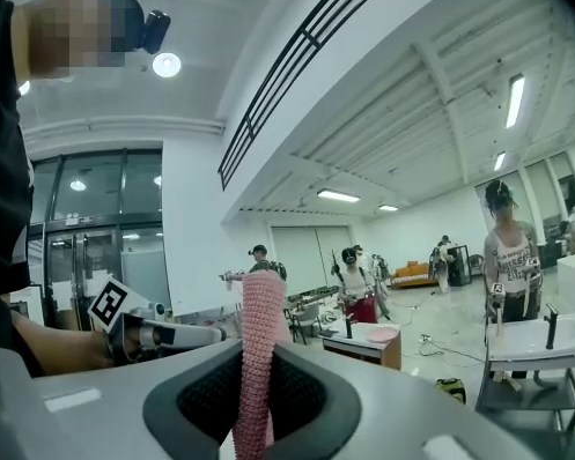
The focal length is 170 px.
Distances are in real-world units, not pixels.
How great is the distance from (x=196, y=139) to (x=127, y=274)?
3.615 meters

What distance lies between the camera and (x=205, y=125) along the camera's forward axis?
148.62 inches

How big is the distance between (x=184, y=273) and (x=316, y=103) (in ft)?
10.899

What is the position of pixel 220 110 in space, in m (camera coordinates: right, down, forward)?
(-1.484, -2.937, 3.647)

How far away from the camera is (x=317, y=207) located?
4956mm

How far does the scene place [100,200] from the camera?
8.123 feet

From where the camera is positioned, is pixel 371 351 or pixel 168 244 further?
pixel 168 244

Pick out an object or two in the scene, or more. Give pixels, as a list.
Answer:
- cloth [257,357]

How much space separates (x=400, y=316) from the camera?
11.019ft

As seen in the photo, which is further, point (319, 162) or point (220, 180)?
point (220, 180)

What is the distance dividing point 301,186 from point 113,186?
4.120 metres

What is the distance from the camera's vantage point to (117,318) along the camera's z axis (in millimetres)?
137

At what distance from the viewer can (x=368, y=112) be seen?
1902mm

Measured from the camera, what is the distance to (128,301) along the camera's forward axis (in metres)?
0.160

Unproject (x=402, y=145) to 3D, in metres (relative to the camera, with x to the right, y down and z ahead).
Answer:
(1.931, -1.435, 2.653)

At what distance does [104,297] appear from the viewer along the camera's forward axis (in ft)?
0.492

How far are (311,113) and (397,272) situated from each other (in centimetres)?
616.2

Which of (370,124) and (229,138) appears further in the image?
(229,138)
